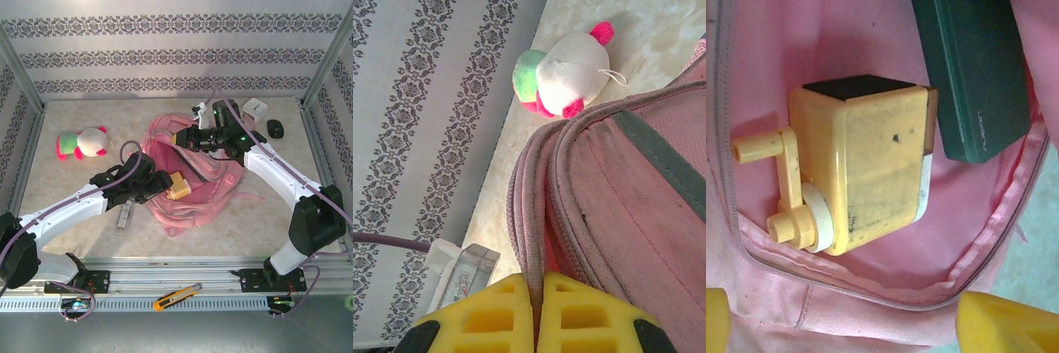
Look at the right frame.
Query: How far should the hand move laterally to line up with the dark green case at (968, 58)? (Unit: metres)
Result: right: 0.077 m
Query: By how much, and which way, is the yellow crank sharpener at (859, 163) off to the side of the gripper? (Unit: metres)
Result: right: 0.007 m
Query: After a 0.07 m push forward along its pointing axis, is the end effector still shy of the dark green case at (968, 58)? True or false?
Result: true
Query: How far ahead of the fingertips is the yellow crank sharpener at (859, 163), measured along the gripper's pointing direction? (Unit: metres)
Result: 0.073 m
